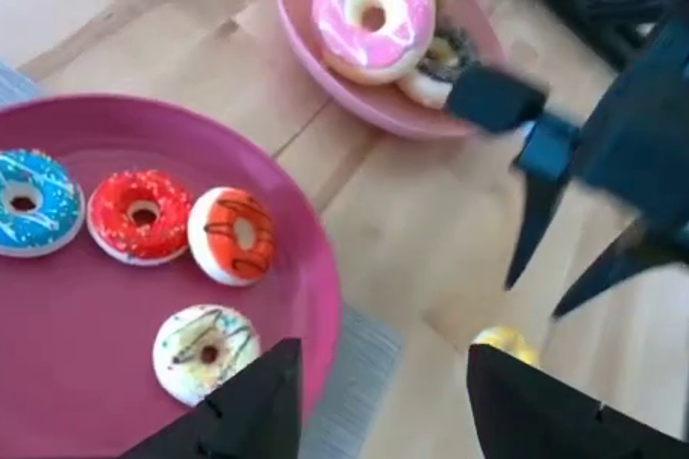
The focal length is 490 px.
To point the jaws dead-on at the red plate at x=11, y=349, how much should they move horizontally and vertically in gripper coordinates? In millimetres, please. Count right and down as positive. -153, 42
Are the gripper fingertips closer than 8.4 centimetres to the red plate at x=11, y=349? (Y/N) N
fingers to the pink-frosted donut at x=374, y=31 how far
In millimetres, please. 279
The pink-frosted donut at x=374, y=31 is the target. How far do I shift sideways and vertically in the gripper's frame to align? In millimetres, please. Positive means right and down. 7, -100
